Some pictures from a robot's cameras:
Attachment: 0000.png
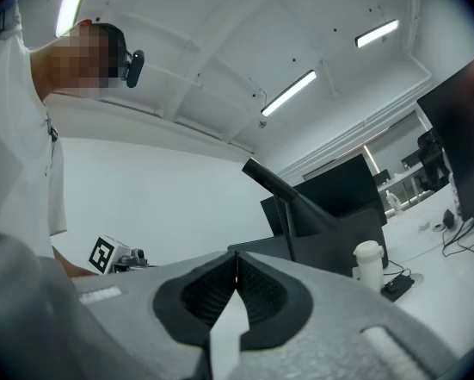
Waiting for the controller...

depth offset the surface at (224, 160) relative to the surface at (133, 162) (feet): 4.3
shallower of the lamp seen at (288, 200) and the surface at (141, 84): lamp seen at (288, 200)
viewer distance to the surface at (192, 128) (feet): 8.6
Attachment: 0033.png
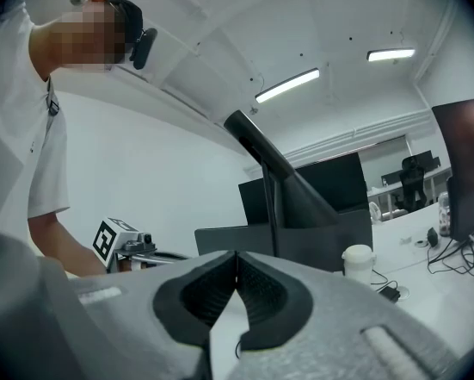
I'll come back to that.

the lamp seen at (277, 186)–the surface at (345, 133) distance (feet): 10.4
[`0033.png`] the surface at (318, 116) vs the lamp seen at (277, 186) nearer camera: lamp seen at (277, 186)
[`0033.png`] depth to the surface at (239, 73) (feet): 6.6
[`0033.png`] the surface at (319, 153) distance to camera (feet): 9.3
